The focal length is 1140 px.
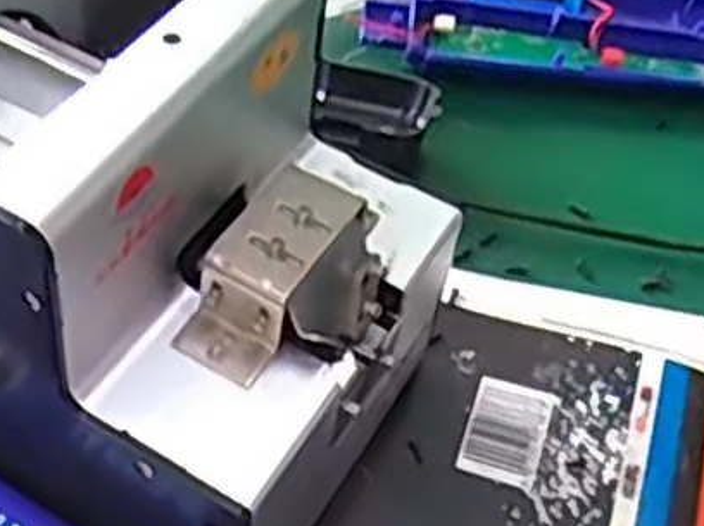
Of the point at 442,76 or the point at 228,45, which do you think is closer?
the point at 228,45

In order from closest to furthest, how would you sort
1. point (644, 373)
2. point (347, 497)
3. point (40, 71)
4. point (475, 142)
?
point (40, 71) < point (347, 497) < point (644, 373) < point (475, 142)

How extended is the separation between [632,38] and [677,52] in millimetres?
20

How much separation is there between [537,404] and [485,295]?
50mm

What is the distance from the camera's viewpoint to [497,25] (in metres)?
0.514

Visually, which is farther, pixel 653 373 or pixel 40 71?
pixel 653 373

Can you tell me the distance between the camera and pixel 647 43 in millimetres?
522

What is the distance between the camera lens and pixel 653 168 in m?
0.477

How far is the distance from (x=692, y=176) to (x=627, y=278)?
6.2 cm

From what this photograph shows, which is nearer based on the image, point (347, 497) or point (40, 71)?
point (40, 71)

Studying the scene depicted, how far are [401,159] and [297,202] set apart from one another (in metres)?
0.142

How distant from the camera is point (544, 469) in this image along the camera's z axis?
382mm

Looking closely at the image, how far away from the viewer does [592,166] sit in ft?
1.553

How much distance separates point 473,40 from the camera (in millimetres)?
510

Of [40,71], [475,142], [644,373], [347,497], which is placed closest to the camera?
[40,71]

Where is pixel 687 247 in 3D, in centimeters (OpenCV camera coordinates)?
(12.8, -0.6, 44.9)

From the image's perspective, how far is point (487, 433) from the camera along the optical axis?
39.2 centimetres

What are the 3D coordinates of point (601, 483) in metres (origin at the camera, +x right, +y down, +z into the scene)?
(0.080, 0.071, 0.379)

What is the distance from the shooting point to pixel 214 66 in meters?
0.302

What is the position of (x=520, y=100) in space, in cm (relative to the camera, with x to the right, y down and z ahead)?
(7.2, -7.0, 49.5)

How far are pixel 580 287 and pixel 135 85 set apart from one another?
8.33 inches

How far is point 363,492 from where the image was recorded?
37.0 centimetres

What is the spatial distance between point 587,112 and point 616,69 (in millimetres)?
25
